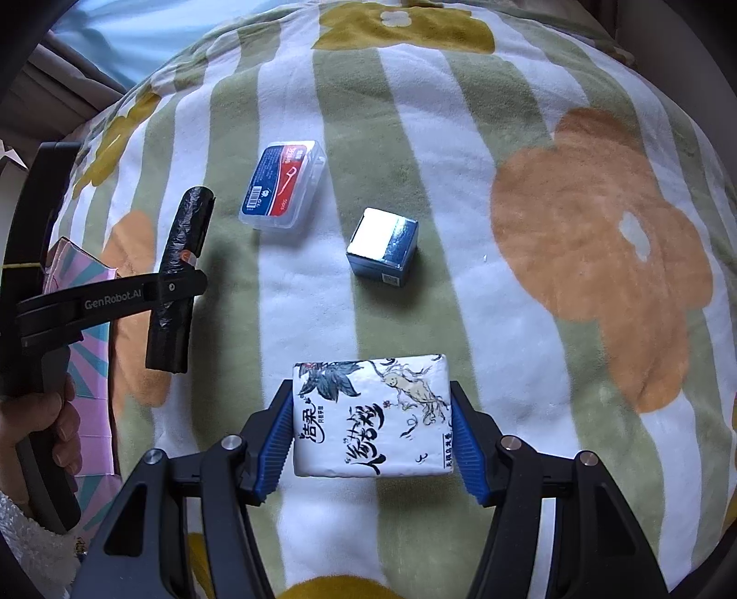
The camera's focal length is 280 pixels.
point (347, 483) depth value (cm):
15.5
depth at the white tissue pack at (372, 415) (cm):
9.8
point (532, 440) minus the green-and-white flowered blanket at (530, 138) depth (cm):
-5.0
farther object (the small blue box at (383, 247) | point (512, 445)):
small blue box at (383, 247)
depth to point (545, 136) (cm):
19.3
